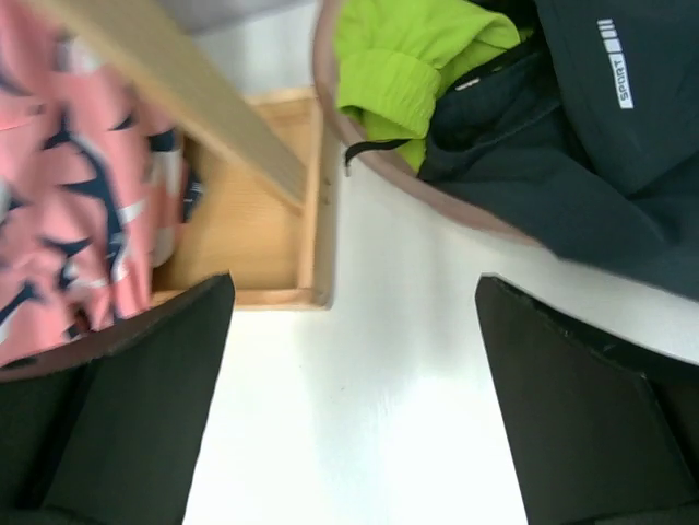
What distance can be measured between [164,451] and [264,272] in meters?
0.40

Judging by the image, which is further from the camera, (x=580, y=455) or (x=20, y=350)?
(x=20, y=350)

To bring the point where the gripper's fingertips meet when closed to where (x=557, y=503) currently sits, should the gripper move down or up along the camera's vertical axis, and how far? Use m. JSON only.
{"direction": "down", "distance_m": 0.035}

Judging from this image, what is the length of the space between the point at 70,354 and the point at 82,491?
0.99 inches

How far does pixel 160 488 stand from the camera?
0.345ft

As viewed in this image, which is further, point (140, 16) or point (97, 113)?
point (97, 113)

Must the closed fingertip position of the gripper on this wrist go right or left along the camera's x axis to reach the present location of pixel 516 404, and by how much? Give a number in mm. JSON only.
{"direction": "right", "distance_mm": 46}

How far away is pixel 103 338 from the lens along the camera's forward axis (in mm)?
95

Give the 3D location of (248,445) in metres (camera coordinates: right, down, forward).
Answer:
(-0.110, 0.187, 0.442)

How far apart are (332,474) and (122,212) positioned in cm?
32.7

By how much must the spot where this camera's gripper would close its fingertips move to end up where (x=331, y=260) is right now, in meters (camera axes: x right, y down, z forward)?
(-0.024, -0.022, 0.316)

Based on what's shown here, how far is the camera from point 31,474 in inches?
2.62

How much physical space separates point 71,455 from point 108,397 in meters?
0.01

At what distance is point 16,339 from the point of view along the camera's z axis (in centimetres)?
38.3

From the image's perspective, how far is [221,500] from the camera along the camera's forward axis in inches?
16.94

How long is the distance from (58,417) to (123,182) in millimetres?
391

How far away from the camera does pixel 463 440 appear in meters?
0.39

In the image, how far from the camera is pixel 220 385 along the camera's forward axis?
47.5 cm

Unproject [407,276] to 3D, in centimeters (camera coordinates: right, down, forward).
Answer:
(5.7, 1.1, 45.5)

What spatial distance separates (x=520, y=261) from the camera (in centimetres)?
42.8

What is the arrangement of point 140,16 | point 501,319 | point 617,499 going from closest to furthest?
1. point 617,499
2. point 501,319
3. point 140,16

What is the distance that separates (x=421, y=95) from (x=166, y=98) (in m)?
0.20

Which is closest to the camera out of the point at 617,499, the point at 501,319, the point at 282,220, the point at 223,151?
the point at 617,499

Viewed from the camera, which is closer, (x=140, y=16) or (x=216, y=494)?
(x=140, y=16)

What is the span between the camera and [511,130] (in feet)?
1.21

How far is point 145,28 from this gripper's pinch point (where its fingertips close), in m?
0.20

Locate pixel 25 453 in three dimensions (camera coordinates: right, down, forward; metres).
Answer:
(-0.051, 0.029, 0.065)
